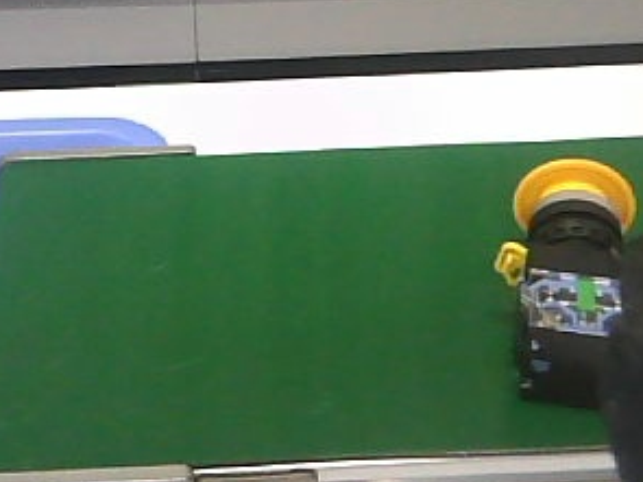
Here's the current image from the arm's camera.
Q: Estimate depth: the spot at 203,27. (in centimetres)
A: 55.4 cm.
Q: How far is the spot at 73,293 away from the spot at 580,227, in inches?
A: 6.3 in.
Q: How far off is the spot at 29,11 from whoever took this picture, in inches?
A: 21.1 in.
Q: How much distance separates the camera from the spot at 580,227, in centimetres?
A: 33.5 cm.
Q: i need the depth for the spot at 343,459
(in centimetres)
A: 30.2 cm.
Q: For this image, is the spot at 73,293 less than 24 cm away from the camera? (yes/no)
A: No.
